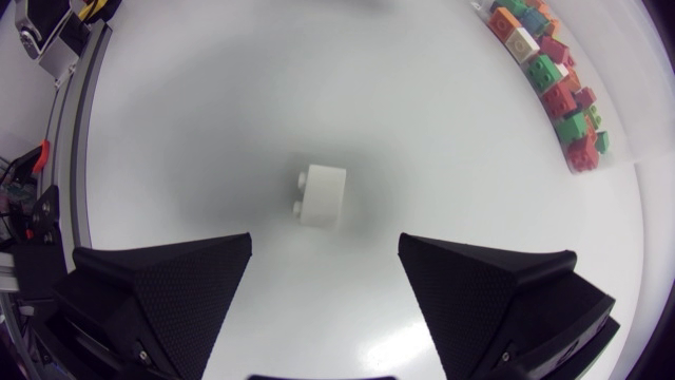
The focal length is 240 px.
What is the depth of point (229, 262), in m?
0.084
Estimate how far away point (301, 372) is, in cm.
12.1
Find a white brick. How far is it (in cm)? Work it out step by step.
Location: (322, 196)
Edge pixels: (314, 226), (323, 165)
Apparent size = sqrt((323 - 314)^2 + (226 - 165)^2) = 62 px
Physical size: about 3.1 cm
Depth = focal length * physical size / apparent size = 240 * 3.1 / 62 = 12.0 cm
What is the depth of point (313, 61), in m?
0.174
